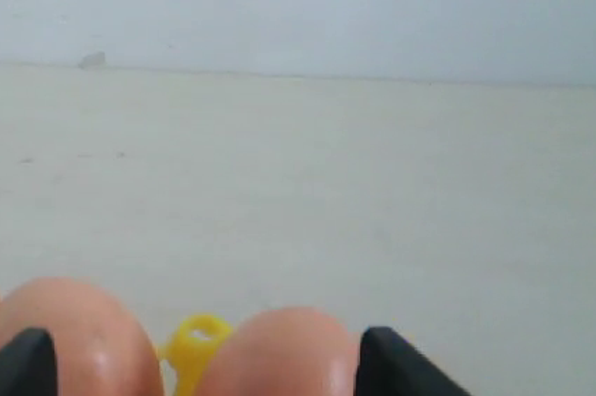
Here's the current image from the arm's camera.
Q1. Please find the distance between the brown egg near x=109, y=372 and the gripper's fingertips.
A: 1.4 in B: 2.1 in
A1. B

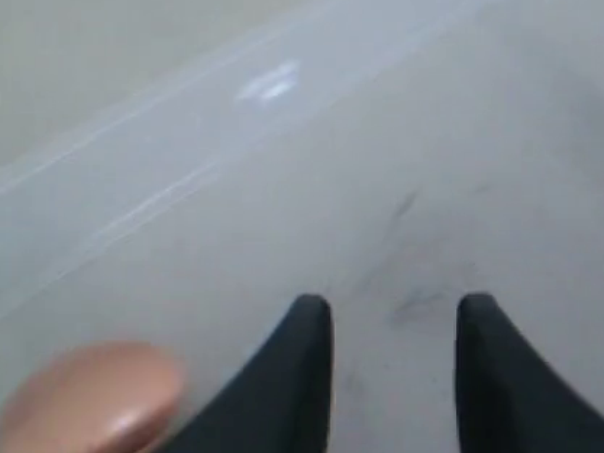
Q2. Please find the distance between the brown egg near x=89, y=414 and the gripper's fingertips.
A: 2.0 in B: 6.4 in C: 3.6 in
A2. B

